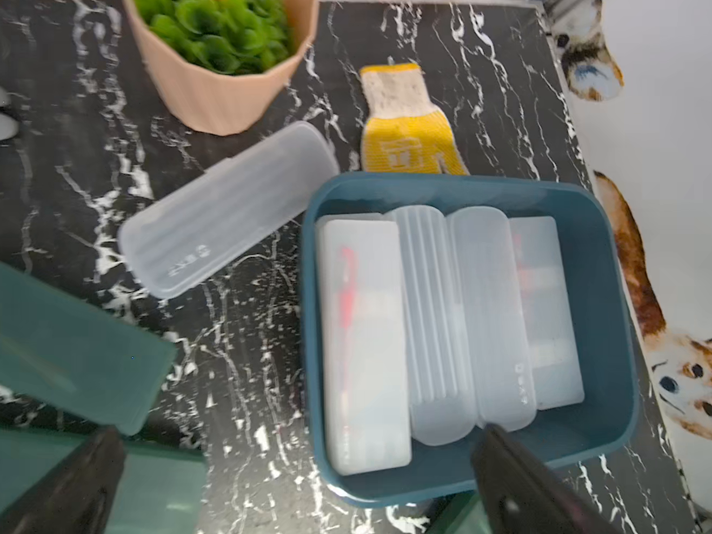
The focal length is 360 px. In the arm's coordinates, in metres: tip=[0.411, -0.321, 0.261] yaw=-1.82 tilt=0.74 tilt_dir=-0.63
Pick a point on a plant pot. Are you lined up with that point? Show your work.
Plant pot: pixel (218, 104)
Going straight down, the gripper lands at: (215, 357)
Error right in the image ≈ -0.013 m
Error up in the image ≈ 0.185 m
Image right, in the arm's axes = (cos(yaw), sin(yaw)) = (cos(-1.82), sin(-1.82)) = (-0.247, -0.969)
Image up, in the arm's axes = (-sin(yaw), cos(yaw)) = (0.969, -0.247)
Move = error right × image right + error up × image up = -0.013 × (-0.247, -0.969) + 0.185 × (0.969, -0.247) = (0.182, -0.033) m
New position = tip + move = (0.411, -0.321) + (0.182, -0.033) = (0.593, -0.354) m
Length of the move = √(0.182² + (-0.033)²) = 0.185 m
Lined up (within 0.02 m)? 0.185 ≥ 0.02, so no
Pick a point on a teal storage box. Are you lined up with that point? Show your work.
Teal storage box: pixel (574, 432)
Going straight down, the gripper lands at: (215, 357)
Error right in the image ≈ 0.364 m
Error up in the image ≈ -0.078 m
Image right, in the arm's axes = (cos(yaw), sin(yaw)) = (cos(-1.82), sin(-1.82)) = (-0.247, -0.969)
Image up, in the arm's axes = (-sin(yaw), cos(yaw)) = (0.969, -0.247)
Move = error right × image right + error up × image up = 0.364 × (-0.247, -0.969) + (-0.078) × (0.969, -0.247) = (-0.165, -0.333) m
New position = tip + move = (0.411, -0.321) + (-0.165, -0.333) = (0.246, -0.654) m
Length of the move = √((-0.165)² + (-0.333)²) = 0.372 m
Lined up (within 0.02 m)? 0.372 ≥ 0.02, so no
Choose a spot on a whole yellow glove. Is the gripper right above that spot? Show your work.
Whole yellow glove: pixel (408, 137)
Going straight down, the gripper lands at: (215, 357)
Error right in the image ≈ 0.205 m
Error up in the image ≈ 0.223 m
Image right, in the arm's axes = (cos(yaw), sin(yaw)) = (cos(-1.82), sin(-1.82)) = (-0.247, -0.969)
Image up, in the arm's axes = (-sin(yaw), cos(yaw)) = (0.969, -0.247)
Move = error right × image right + error up × image up = 0.205 × (-0.247, -0.969) + 0.223 × (0.969, -0.247) = (0.165, -0.254) m
New position = tip + move = (0.411, -0.321) + (0.165, -0.254) = (0.576, -0.575) m
Length of the move = √(0.165² + (-0.254)²) = 0.303 m
Lined up (within 0.02 m)? 0.303 ≥ 0.02, so no
